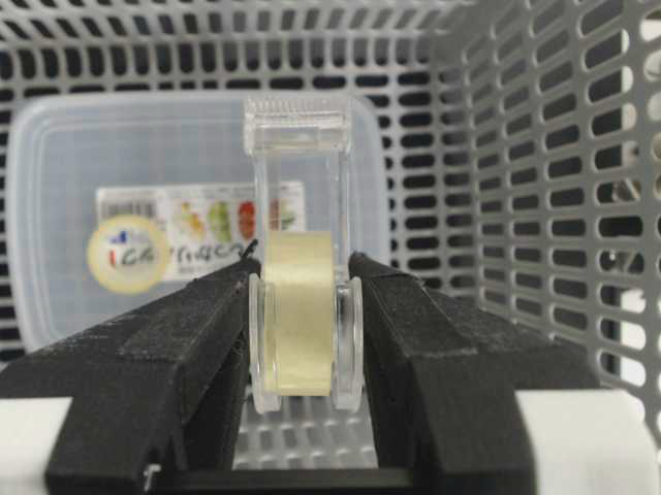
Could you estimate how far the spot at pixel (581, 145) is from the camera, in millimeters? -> 333
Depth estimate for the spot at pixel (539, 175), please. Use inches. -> 14.6
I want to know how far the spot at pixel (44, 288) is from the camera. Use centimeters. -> 36.1
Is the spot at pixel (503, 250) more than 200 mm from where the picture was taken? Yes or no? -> Yes
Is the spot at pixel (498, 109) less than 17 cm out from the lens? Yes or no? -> No
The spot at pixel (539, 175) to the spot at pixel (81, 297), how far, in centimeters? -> 26.6
